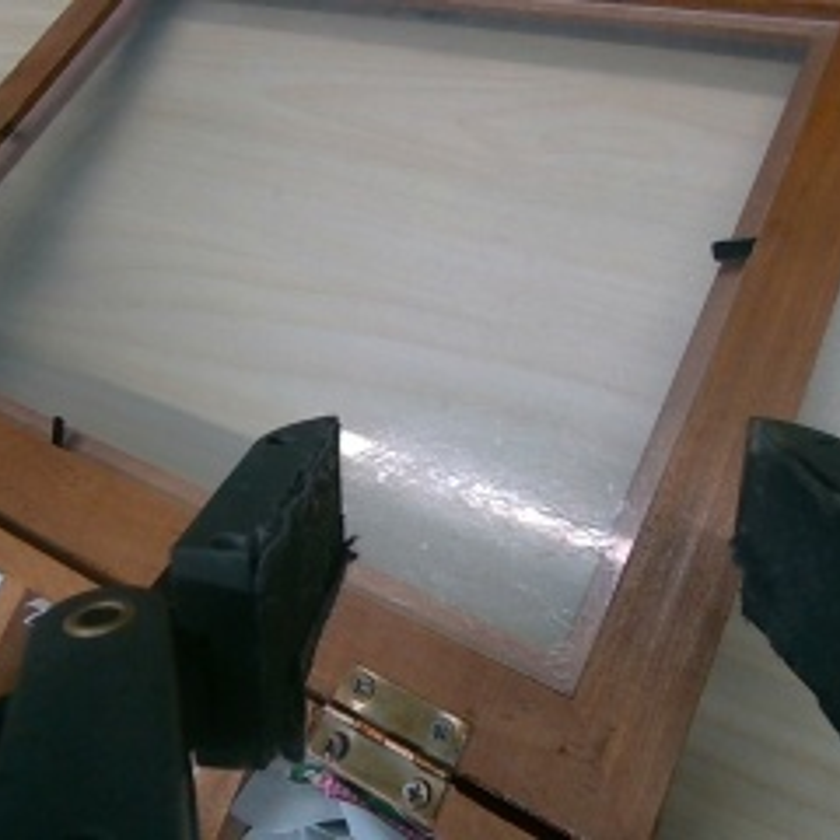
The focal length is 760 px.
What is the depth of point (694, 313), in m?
0.181
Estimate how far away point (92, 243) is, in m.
0.250
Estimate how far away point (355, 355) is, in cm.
20.6
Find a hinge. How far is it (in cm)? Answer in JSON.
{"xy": [386, 740], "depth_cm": 12.2}
